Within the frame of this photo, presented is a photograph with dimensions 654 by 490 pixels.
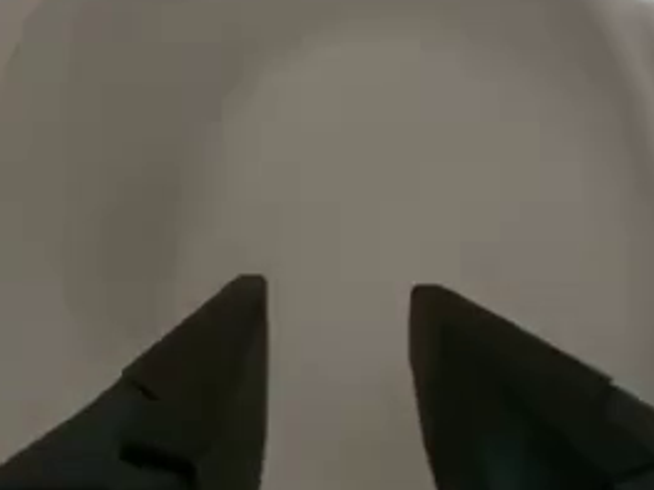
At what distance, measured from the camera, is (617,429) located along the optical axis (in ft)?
0.225

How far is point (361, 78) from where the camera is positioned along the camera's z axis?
23.1 cm

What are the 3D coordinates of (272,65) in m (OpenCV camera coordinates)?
(-0.016, -0.053, 0.235)

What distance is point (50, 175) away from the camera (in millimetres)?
221

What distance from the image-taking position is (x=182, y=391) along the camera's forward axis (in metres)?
0.071

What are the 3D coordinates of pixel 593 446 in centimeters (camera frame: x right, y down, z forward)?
(2.0, 1.5, 6.5)

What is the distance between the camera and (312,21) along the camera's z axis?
0.744 ft

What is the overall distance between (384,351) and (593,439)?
0.166 meters

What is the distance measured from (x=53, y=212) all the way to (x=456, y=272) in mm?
113

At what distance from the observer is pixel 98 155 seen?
0.228 metres

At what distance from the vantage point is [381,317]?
23.2cm

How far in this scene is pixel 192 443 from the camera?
0.206 feet

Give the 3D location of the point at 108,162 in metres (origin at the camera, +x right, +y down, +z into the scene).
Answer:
(-0.064, -0.024, 0.231)

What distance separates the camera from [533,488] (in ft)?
0.229
